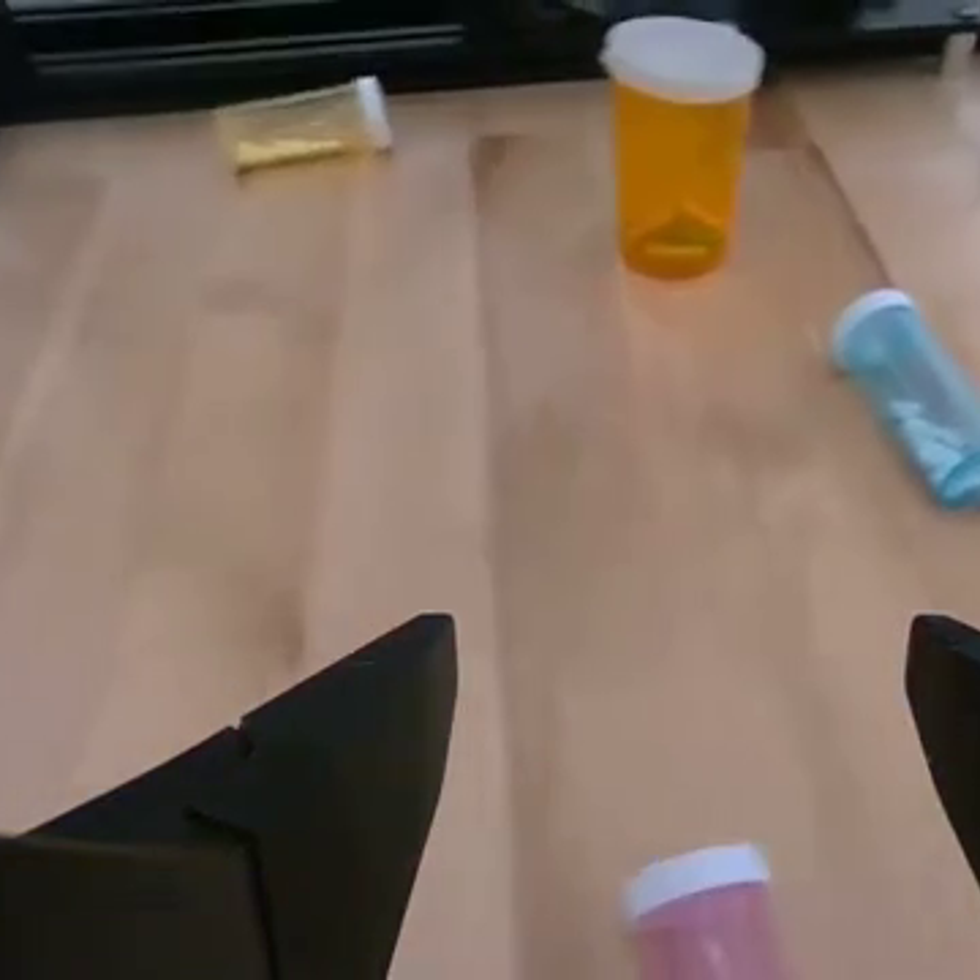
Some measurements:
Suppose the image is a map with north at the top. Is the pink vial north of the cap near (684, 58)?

No.

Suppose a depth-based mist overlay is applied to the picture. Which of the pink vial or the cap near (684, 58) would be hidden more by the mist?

The cap.

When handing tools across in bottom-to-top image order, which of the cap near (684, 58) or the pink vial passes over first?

The pink vial.

